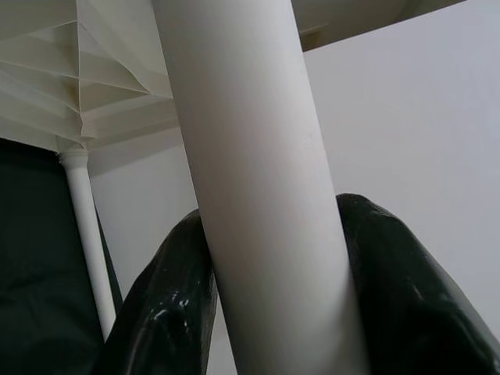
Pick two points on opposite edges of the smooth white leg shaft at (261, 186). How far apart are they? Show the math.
True size ≈ 3.0 cm
Edges: (198, 201), (328, 171)
Size in pixels = √((328 - 198)² + (201 - 171)²) = 133 px
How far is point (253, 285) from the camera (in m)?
0.066
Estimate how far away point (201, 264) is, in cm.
6.7
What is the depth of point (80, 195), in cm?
58.5
